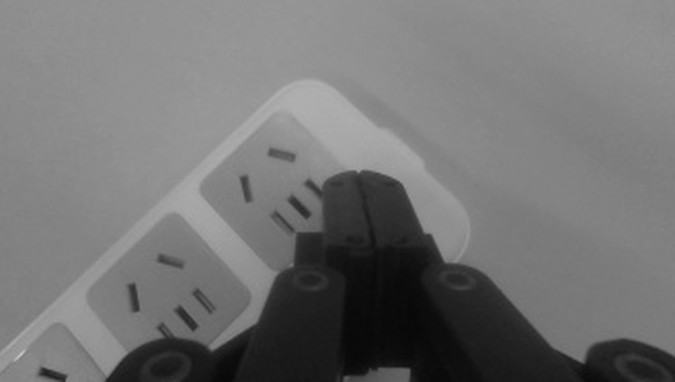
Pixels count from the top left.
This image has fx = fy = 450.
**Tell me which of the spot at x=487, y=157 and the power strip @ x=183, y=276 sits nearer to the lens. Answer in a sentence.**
In this photo, of the spot at x=487, y=157 and the power strip @ x=183, y=276, the one closer to the camera is the power strip @ x=183, y=276.

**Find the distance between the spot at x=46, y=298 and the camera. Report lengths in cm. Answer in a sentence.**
Seen from the camera, the spot at x=46, y=298 lies at a depth of 14.9 centimeters.

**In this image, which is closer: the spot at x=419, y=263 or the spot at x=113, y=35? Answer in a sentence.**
Out of the spot at x=419, y=263 and the spot at x=113, y=35, closest to the camera is the spot at x=419, y=263.

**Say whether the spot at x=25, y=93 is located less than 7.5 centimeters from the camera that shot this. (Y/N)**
N

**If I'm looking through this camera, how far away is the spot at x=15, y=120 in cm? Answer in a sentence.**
The spot at x=15, y=120 has a depth from the camera of 16.1 centimeters.

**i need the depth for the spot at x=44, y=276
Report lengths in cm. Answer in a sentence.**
From the lens, the spot at x=44, y=276 is about 15.0 centimeters away.

